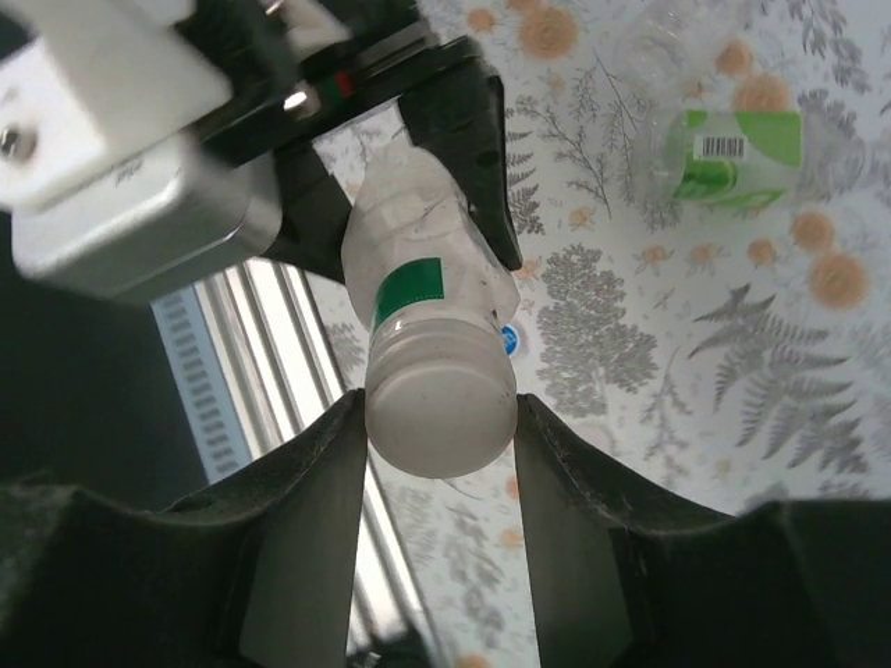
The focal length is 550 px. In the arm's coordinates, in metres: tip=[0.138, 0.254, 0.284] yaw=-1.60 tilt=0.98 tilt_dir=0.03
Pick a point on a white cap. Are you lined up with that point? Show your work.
White cap: pixel (440, 383)
Spot straight below the gripper: (441, 402)
Gap right in the picture: about 0.002 m
Gap up in the picture: about 0.005 m
Picture right, in the arm's axes = (cos(yaw), sin(yaw)) = (cos(-1.60), sin(-1.60)) = (-0.029, -1.000)
Picture up, in the arm's axes = (-sin(yaw), cos(yaw)) = (1.000, -0.029)
Move = gap right * picture right + gap up * picture up = 0.002 * (-0.029, -1.000) + 0.005 * (1.000, -0.029) = (0.005, -0.002) m
New position = tip + move = (0.138, 0.254) + (0.005, -0.002) = (0.143, 0.252) m
Length of the move = sqrt(0.005^2 + (-0.002)^2) = 0.005 m
Lined up (within 0.02 m)? 0.005 < 0.02, so yes
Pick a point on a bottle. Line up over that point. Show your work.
Bottle: pixel (435, 298)
Spot straight below the gripper: (441, 402)
Gap right in the picture: about -0.002 m
Gap up in the picture: about 0.029 m
Picture right, in the arm's axes = (cos(yaw), sin(yaw)) = (cos(-1.60), sin(-1.60)) = (-0.029, -1.000)
Picture up, in the arm's axes = (-sin(yaw), cos(yaw)) = (1.000, -0.029)
Move = gap right * picture right + gap up * picture up = -0.002 * (-0.029, -1.000) + 0.029 * (1.000, -0.029) = (0.029, 0.001) m
New position = tip + move = (0.138, 0.254) + (0.029, 0.001) = (0.167, 0.255) m
Length of the move = sqrt(0.029^2 + 0.001^2) = 0.029 m
Lined up to begin with (within 0.02 m)? 0.029 >= 0.02, so no
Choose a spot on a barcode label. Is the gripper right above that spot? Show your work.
Barcode label: pixel (710, 146)
Spot straight below the gripper: (441, 402)
Gap right in the picture: about 0.154 m
Gap up in the picture: about 0.164 m
Picture right, in the arm's axes = (cos(yaw), sin(yaw)) = (cos(-1.60), sin(-1.60)) = (-0.029, -1.000)
Picture up, in the arm's axes = (-sin(yaw), cos(yaw)) = (1.000, -0.029)
Move = gap right * picture right + gap up * picture up = 0.154 * (-0.029, -1.000) + 0.164 * (1.000, -0.029) = (0.160, -0.159) m
New position = tip + move = (0.138, 0.254) + (0.160, -0.159) = (0.298, 0.095) m
Length of the move = sqrt(0.160^2 + (-0.159)^2) = 0.226 m
Lined up (within 0.02 m)? 0.226 >= 0.02, so no
